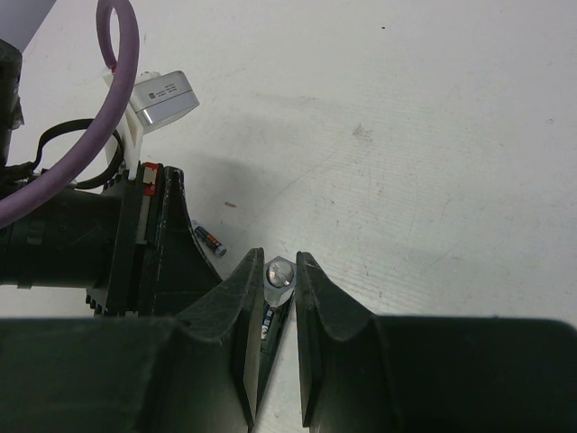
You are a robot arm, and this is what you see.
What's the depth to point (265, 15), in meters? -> That's 0.381 m.
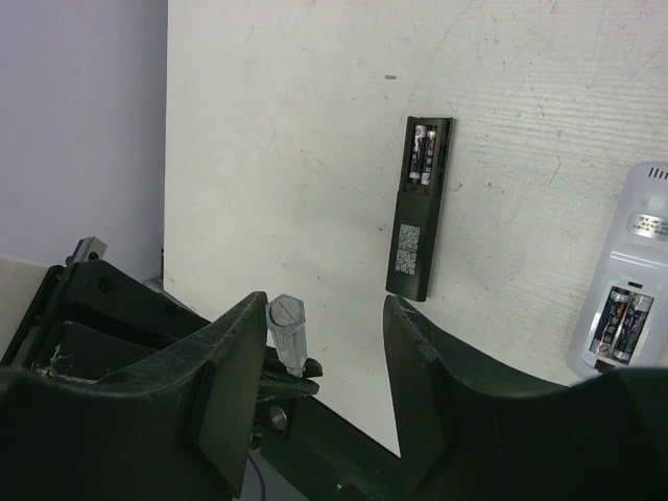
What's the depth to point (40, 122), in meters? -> That's 0.548 m.
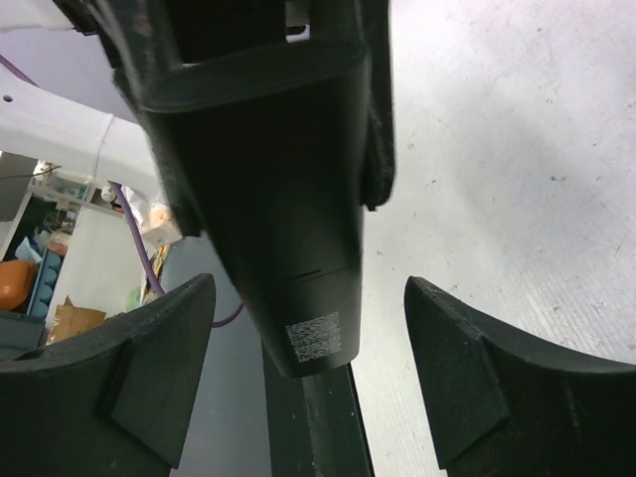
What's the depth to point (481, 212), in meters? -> That's 0.284 m.
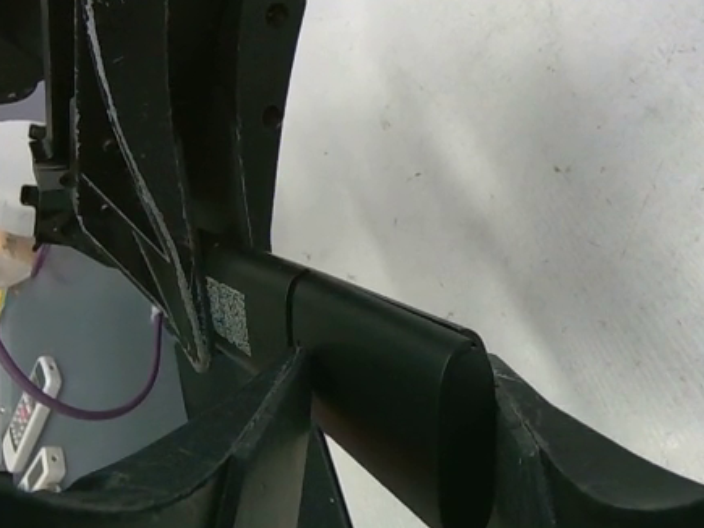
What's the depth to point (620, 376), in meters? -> That's 0.272 m.
